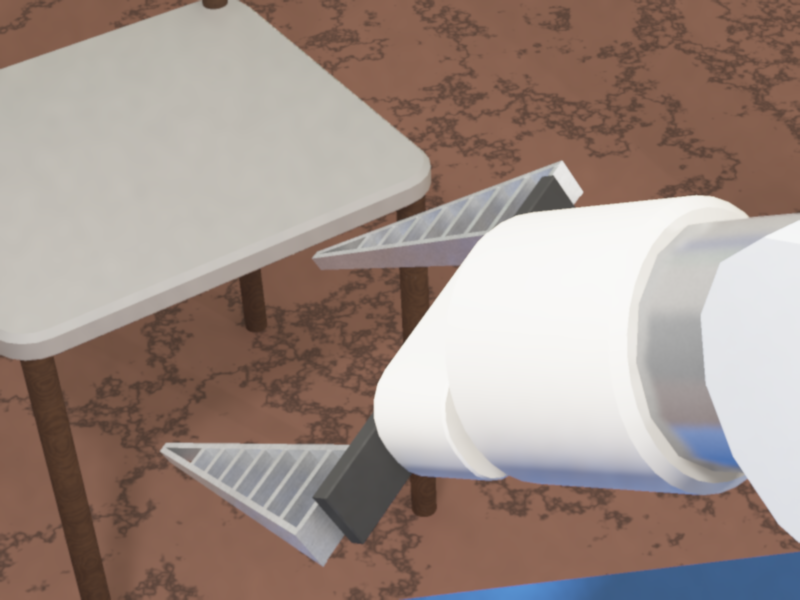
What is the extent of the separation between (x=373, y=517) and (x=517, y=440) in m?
0.054

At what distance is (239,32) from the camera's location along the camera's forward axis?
171.4 cm

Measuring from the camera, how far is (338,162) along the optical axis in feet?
5.005

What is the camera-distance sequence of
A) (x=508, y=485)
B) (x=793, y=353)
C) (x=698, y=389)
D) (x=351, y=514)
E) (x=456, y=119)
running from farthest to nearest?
(x=456, y=119) → (x=508, y=485) → (x=351, y=514) → (x=698, y=389) → (x=793, y=353)

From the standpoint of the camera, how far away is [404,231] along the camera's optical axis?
54.9 cm

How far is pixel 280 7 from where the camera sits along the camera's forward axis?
104.97 inches

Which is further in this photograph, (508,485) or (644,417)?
(508,485)

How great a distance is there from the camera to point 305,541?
437 millimetres

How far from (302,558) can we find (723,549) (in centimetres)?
45.1

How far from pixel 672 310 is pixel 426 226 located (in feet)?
0.585

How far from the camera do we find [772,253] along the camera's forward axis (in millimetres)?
328

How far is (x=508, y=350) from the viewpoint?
405 mm

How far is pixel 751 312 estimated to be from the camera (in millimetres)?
342

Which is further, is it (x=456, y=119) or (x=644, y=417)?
(x=456, y=119)

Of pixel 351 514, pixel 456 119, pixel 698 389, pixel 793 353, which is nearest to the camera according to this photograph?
pixel 793 353

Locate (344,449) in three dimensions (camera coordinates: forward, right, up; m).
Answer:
(0.454, -0.015, -0.041)

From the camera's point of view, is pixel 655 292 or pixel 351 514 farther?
pixel 351 514

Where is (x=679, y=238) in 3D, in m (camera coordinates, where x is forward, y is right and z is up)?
(0.391, 0.067, 0.015)

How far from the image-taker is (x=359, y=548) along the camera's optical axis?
1.768m

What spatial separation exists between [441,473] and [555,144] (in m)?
1.924

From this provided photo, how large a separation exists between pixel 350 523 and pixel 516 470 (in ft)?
0.157

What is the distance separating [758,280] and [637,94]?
213.2 centimetres

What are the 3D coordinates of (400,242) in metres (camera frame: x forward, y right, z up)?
(0.536, 0.000, 0.019)
